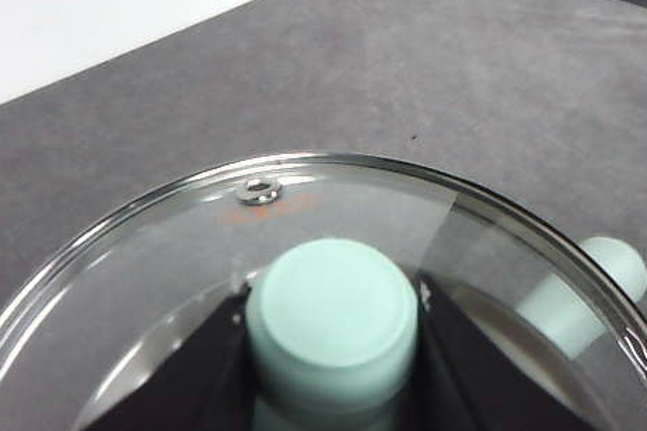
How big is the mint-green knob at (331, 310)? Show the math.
Real span ≈ 2.8 cm
Endpoints: (331, 239), (331, 416)
Apparent span = 416 − 239 = 177 px
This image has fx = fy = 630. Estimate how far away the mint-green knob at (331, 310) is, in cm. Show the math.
Distance = focal length × real span ÷ apparent span = 630 × 2.8 ÷ 177 = 10.0 cm
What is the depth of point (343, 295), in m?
0.103
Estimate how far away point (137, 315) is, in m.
0.159
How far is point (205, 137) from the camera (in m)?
0.518
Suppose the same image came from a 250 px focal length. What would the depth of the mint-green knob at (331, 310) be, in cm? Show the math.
Distance = focal length × real span ÷ apparent span = 250 × 2.8 ÷ 177 = 4.0 cm
